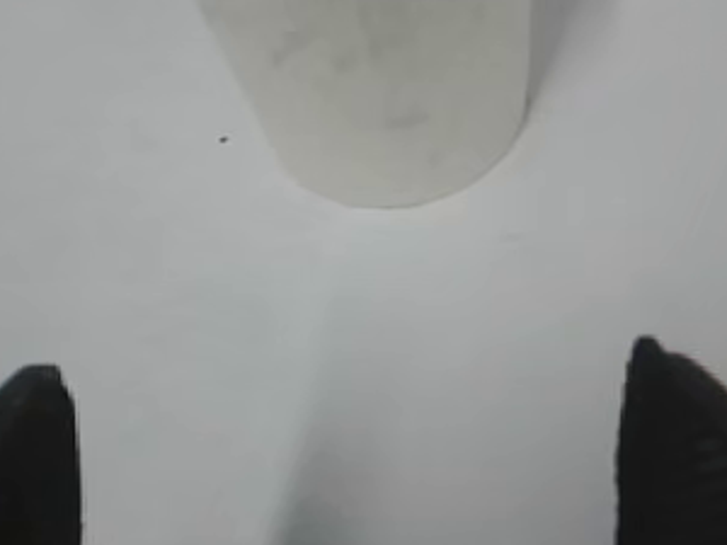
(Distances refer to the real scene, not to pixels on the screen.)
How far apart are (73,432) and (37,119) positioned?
15.1cm

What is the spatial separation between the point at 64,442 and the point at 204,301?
10.5 cm

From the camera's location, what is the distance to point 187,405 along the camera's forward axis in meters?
0.207

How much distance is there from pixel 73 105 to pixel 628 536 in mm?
176

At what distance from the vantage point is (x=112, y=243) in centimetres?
23.2

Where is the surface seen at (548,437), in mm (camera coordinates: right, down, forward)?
(29, 26, 192)

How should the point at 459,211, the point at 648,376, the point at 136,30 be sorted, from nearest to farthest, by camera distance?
the point at 648,376
the point at 459,211
the point at 136,30

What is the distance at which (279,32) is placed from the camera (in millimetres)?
180

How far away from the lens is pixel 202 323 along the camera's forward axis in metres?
0.217

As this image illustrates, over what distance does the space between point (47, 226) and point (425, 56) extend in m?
0.092

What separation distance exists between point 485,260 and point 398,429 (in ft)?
0.120

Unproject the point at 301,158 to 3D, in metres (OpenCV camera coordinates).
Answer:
(-0.011, -0.021, 0.219)

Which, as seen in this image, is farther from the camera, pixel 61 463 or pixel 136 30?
pixel 136 30

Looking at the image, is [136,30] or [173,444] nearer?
[173,444]

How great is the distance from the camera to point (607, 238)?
213mm

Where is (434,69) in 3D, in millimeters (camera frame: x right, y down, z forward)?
(12, -33, 191)

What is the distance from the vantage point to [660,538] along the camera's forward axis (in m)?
0.109

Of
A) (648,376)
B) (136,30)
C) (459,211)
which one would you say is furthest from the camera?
(136,30)

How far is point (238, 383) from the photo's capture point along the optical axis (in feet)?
0.682

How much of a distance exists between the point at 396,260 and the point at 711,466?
0.124 m

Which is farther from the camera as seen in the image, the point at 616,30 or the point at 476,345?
the point at 616,30

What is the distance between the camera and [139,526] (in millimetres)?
195

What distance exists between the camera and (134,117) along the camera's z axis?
0.252m
